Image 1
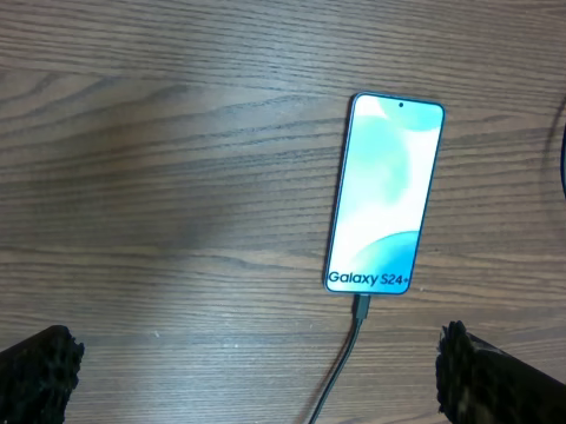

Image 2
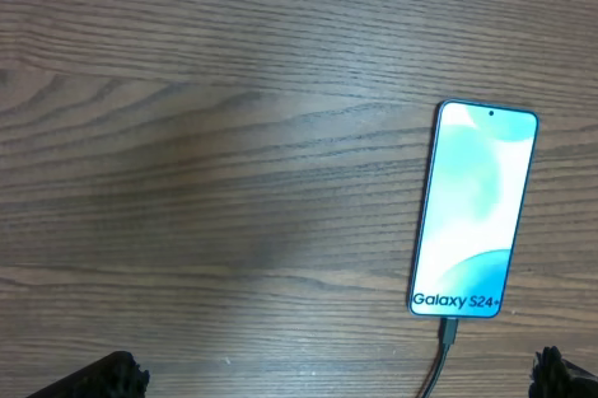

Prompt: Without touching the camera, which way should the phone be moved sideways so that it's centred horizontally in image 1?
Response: left

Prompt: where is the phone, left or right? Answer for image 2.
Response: right

